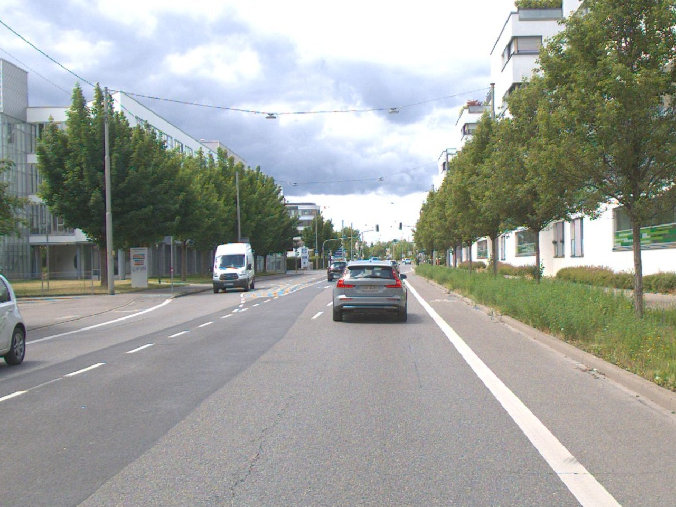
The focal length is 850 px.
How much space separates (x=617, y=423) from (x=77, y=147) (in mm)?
43597

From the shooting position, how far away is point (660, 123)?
52.8ft

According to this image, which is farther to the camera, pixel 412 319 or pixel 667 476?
pixel 412 319

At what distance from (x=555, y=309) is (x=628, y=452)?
30.4 feet

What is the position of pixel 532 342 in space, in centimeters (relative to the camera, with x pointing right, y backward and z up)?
(364, -1581, -160)

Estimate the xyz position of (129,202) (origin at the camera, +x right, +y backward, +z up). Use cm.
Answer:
(-1132, -4755, 267)

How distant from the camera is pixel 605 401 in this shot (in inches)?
360

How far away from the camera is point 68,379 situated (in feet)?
38.8

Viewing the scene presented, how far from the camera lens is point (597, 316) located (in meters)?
14.7

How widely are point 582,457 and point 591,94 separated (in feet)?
33.9

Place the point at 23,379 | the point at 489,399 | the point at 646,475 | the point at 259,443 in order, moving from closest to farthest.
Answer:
the point at 646,475, the point at 259,443, the point at 489,399, the point at 23,379

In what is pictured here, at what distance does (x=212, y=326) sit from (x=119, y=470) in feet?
49.1

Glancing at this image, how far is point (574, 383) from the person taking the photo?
10636 mm

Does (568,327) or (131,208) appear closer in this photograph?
(568,327)

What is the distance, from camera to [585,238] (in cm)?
4989

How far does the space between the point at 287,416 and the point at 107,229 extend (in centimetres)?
4179

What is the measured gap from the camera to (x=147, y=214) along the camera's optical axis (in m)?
47.4

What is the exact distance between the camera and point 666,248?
115ft

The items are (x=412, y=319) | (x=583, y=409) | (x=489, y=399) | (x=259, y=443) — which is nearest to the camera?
(x=259, y=443)

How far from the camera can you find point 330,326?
20.1 metres

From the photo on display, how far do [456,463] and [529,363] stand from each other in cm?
661

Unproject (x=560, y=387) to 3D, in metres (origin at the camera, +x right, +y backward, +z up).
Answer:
(2.71, -10.23, -1.56)

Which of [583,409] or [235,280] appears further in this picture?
[235,280]
